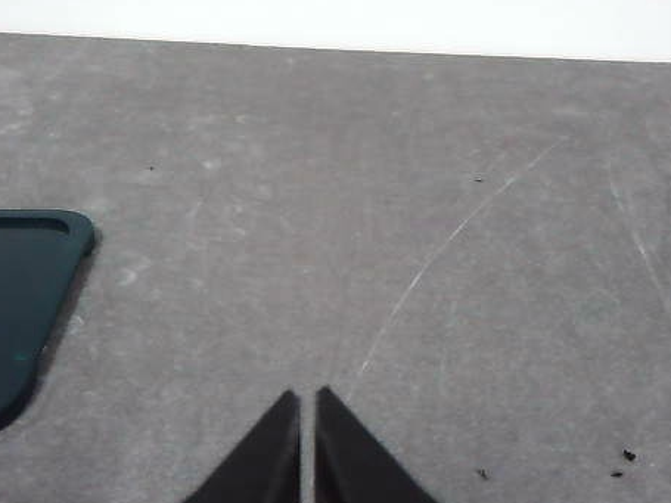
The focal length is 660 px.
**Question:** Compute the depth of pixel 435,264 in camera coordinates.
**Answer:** 14.7 inches from the camera.

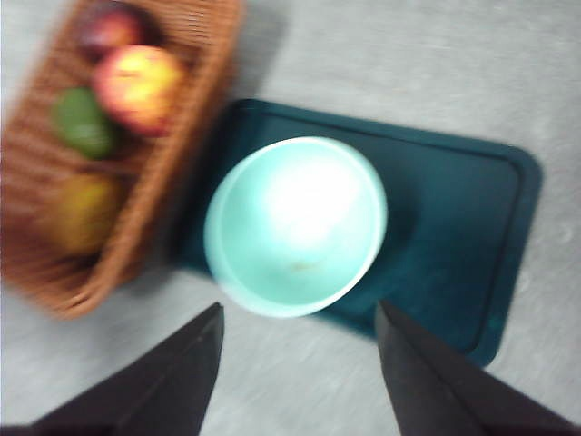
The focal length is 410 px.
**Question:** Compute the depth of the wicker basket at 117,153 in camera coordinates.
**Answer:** 15.4 inches from the camera.

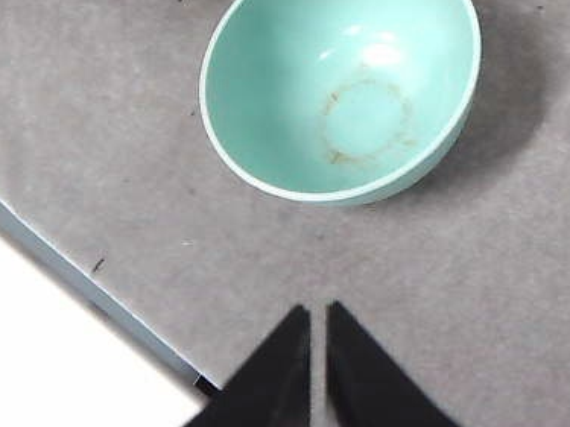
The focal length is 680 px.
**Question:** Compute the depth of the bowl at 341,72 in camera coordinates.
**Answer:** 12.8 inches from the camera.

